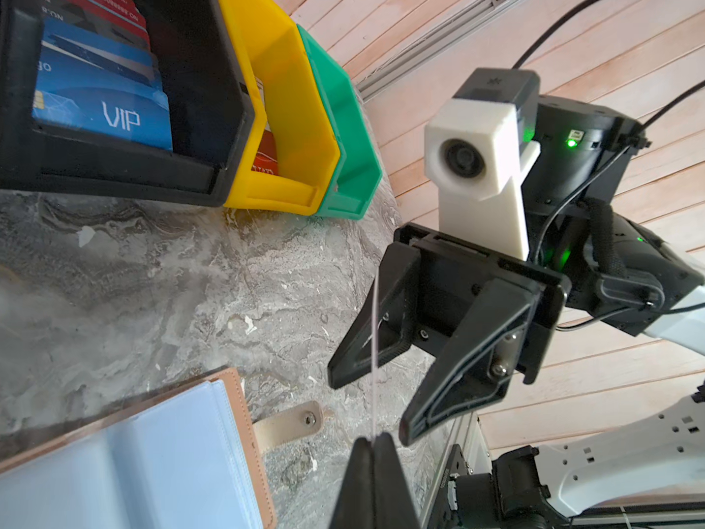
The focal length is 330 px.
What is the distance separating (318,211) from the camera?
358mm

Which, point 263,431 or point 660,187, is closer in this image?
point 263,431

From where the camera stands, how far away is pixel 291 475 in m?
0.258

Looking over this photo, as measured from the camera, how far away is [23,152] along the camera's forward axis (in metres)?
0.145

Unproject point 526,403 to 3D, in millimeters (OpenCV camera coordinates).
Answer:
(396, 296, 730)

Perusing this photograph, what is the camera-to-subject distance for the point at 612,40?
0.618 meters

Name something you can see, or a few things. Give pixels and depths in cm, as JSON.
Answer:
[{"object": "black bin", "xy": [114, 177], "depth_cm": 18.2}, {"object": "blue VIP card", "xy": [114, 113], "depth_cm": 21.0}]

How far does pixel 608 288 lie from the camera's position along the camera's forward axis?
0.213 m

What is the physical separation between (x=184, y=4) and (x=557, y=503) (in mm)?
588

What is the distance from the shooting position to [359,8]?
0.621 m

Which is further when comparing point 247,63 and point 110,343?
point 247,63

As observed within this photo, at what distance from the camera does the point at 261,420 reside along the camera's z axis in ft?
0.806

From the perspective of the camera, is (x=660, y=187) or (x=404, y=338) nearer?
(x=404, y=338)

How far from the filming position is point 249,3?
11.82 inches

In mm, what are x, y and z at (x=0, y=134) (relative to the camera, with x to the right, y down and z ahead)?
(-136, -47, 137)

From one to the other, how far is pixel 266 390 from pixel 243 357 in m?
0.032

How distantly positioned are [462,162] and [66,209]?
8.23 inches

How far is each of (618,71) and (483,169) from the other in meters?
0.744
